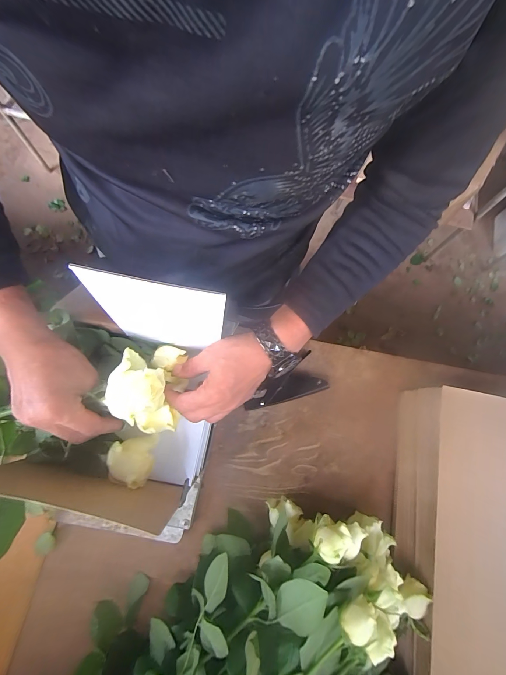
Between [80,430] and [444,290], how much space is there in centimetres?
156.0

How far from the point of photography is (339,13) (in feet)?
0.409

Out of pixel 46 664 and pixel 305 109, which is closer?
pixel 305 109

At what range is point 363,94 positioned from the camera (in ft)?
0.501

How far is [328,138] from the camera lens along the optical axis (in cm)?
18.5

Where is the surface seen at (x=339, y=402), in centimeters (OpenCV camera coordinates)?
(15.3, 11.5, 52.4)

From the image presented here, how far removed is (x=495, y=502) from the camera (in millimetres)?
433

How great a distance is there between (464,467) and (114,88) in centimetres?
59.2

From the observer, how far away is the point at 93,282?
0.257m

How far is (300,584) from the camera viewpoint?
13.09 inches

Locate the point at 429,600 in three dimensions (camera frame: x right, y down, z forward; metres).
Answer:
(0.243, 0.361, 0.407)

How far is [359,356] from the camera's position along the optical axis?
0.549 metres

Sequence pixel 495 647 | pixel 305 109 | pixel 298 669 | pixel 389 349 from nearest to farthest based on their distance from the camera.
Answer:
pixel 305 109
pixel 298 669
pixel 495 647
pixel 389 349

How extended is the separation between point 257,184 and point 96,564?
56.3 cm

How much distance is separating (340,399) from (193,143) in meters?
0.453

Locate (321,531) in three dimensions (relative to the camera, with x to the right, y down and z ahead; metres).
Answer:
(0.085, 0.241, 0.367)

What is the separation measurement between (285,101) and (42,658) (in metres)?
0.701

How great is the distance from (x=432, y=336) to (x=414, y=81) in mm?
1372

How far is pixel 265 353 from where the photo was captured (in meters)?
0.319

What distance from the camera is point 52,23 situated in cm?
13.2

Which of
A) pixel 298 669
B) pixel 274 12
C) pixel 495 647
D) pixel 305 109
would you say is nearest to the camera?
pixel 274 12

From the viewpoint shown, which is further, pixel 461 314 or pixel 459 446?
pixel 461 314
